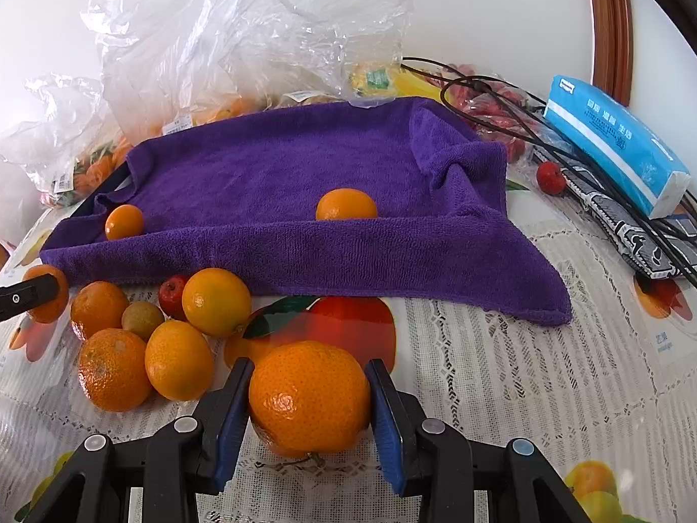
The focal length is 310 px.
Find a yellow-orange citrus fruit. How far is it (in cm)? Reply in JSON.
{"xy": [310, 391], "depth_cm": 8.7}
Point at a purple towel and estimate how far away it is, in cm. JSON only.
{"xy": [229, 193], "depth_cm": 24.3}
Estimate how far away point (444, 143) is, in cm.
18.2
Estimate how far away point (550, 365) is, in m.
0.108
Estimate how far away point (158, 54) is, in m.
0.221
